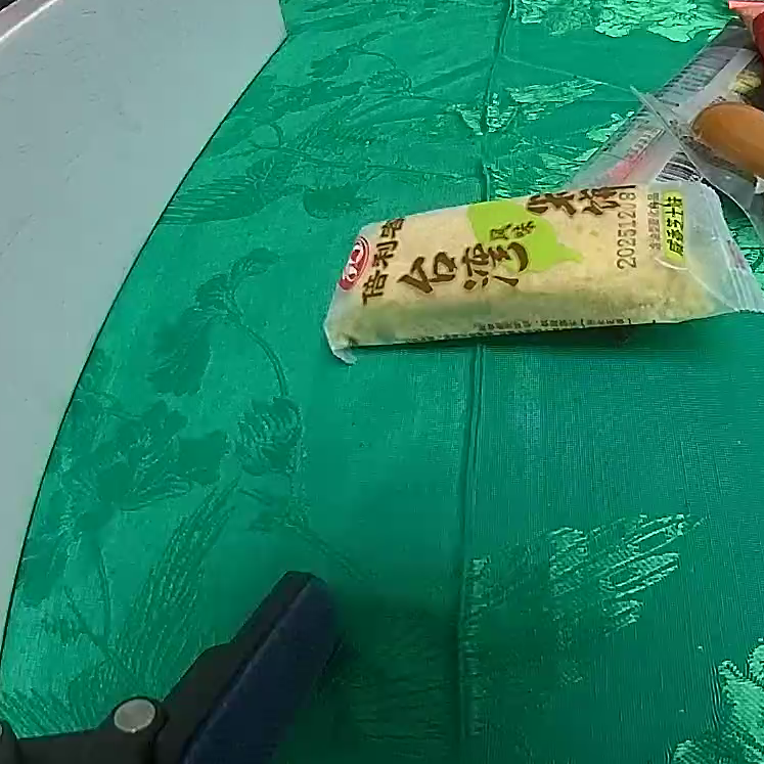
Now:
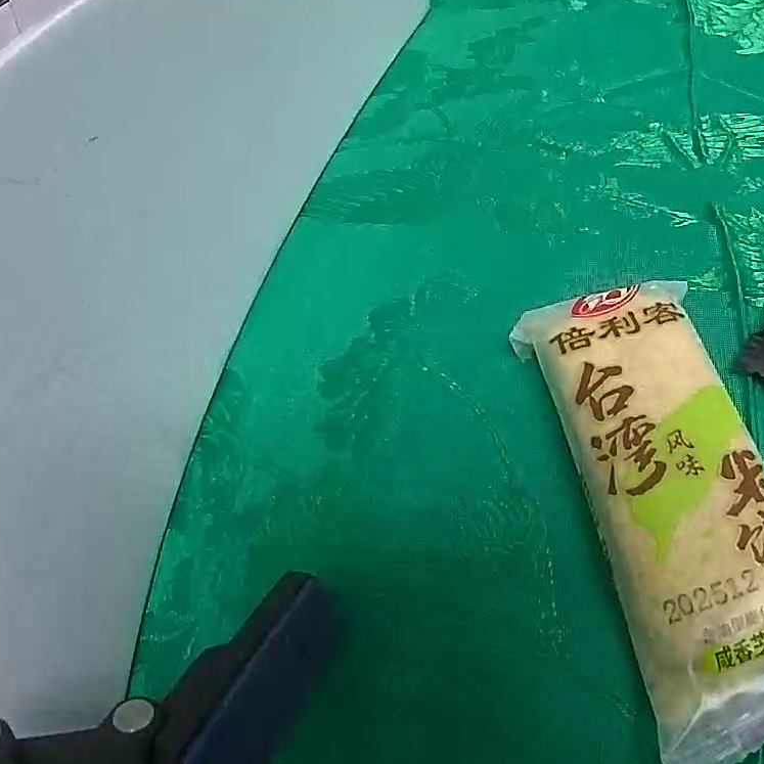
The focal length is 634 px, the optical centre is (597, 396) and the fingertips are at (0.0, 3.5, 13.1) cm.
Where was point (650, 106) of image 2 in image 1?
[453, 93]
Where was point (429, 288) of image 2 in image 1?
[243, 263]
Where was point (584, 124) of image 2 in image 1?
[392, 116]
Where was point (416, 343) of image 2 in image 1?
[229, 304]
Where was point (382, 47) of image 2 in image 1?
[238, 76]
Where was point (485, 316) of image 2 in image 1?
[283, 277]
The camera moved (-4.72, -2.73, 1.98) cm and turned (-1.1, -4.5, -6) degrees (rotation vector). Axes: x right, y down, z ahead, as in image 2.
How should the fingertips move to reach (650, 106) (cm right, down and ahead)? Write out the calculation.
In image 1: (453, 93)
Lens distortion: too large to triangulate
Depth by eye ~ 21.4 cm
Right of the camera ~ 2.0 cm
Down from the camera ~ -10.6 cm
Offset = (right, down, depth) - fingertips = (2.0, -10.6, 21.4) - (0.0, 3.5, 13.1) = (2.0, -14.1, 8.3) cm
Between the fingers? no
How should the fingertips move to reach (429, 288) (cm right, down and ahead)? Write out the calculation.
In image 1: (243, 263)
Lens distortion: too large to triangulate
Depth by eye ~ 15.9 cm
Right of the camera ~ -4.4 cm
Down from the camera ~ -2.8 cm
Offset = (right, down, depth) - fingertips = (-4.4, -2.8, 15.9) - (0.0, 3.5, 13.1) = (-4.4, -6.3, 2.8) cm
Between the fingers? no
